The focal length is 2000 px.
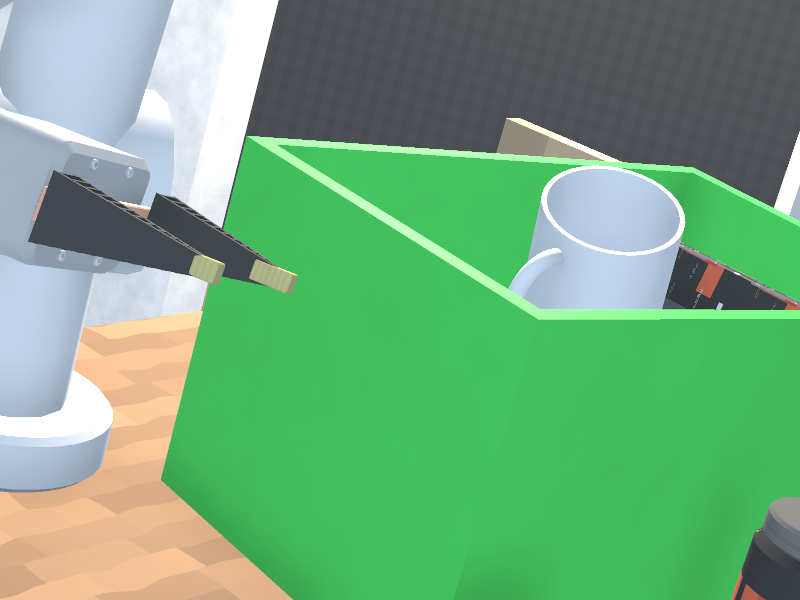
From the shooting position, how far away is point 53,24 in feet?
3.46

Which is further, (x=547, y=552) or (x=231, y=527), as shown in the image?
(x=231, y=527)

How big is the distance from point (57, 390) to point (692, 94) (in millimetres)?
3334

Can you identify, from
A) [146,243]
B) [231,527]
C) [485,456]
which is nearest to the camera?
[146,243]

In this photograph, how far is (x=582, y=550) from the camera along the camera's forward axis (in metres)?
1.05

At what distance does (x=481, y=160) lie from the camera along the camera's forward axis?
4.075 ft

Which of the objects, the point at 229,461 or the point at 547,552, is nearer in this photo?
the point at 547,552

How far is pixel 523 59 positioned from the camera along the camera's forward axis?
14.442 feet

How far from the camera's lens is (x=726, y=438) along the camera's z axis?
3.569 feet

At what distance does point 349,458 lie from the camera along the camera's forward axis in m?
1.07

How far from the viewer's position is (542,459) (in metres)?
1.00

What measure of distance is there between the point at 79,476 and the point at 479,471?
11.21 inches

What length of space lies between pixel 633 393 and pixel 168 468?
1.040ft

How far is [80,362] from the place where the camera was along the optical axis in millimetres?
1347

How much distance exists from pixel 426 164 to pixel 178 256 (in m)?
0.43

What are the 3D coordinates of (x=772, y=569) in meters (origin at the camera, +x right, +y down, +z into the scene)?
(0.194, 0.141, 1.043)

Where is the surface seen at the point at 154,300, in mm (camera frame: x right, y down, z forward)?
(-359, 1, 2922)
